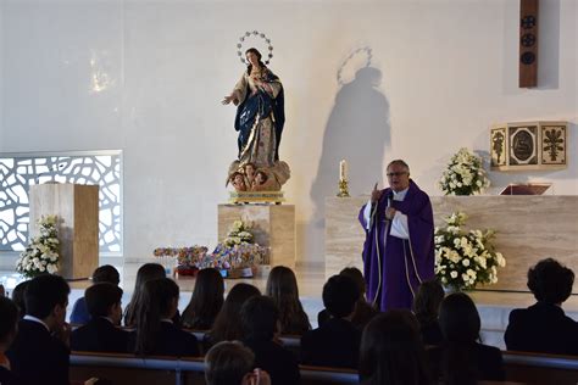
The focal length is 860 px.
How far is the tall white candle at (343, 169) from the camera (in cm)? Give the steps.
Edges: (343, 159), (343, 180)
Real span ≈ 25.9 cm
Span in pixels = 180 - 159 = 21 px
Depth = focal length * real span / span in pixels = 860 * 25.9 / 21 = 1060.7 cm
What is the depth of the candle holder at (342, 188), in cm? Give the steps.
Edges: (343, 179), (343, 197)
Real span ≈ 22.0 cm
Span in pixels = 197 - 179 = 18 px
Depth = focal length * real span / span in pixels = 860 * 22.0 / 18 = 1051.1 cm
